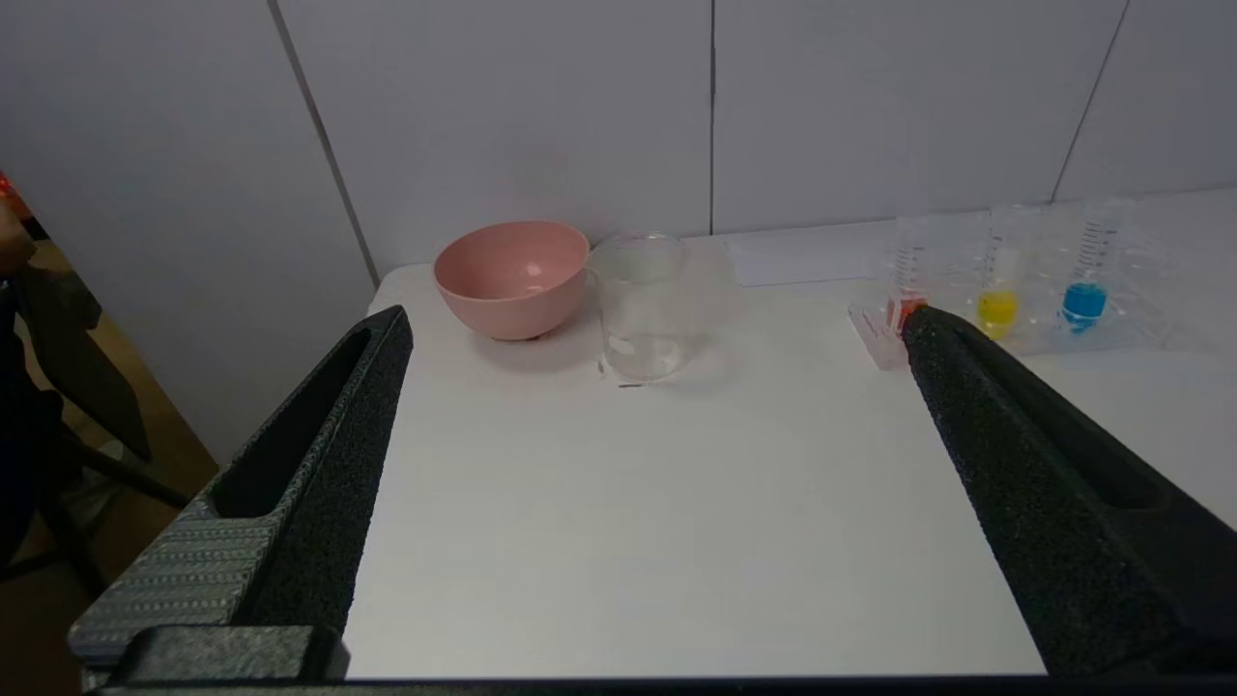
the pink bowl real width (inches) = 5.4
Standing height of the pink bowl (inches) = 2.8
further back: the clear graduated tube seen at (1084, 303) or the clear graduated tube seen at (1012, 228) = clear graduated tube seen at (1012, 228)
